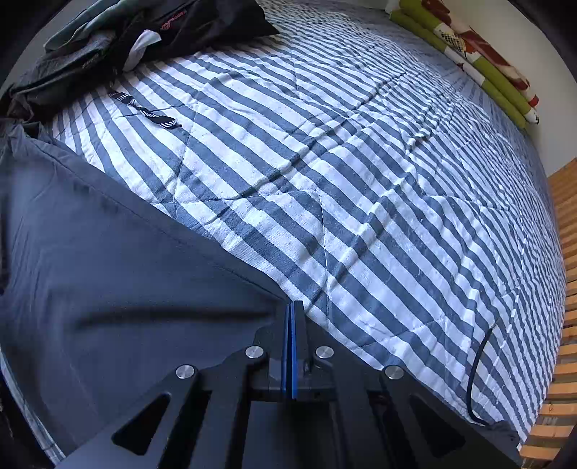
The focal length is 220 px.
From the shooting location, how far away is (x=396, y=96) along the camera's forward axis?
0.216 m

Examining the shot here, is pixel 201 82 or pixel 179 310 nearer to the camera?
pixel 179 310

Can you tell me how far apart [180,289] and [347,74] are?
11.61 inches

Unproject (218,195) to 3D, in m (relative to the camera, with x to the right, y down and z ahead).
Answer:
(-0.048, -0.036, 0.142)

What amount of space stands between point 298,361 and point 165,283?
9.6cm

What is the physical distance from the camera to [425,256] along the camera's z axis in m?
0.153

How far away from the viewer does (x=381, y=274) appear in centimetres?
14.3

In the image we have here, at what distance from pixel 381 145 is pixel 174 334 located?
0.717ft

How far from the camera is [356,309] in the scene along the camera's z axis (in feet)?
0.440

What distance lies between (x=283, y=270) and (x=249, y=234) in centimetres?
3.0

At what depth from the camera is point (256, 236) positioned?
0.447 ft

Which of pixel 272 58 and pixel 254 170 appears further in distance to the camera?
pixel 272 58

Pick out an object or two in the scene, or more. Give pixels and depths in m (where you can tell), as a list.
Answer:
- striped quilt (360, 162): 0.164 m
- pants (108, 271): 0.115 m
- black cable (470, 385)

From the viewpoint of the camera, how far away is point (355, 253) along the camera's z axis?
0.142 metres

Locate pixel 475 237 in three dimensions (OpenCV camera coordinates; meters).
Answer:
(0.188, -0.012, 0.170)

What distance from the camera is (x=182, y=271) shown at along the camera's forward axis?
0.126 meters

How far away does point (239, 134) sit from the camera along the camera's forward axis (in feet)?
0.518

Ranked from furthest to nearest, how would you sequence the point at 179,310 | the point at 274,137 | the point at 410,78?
1. the point at 410,78
2. the point at 274,137
3. the point at 179,310
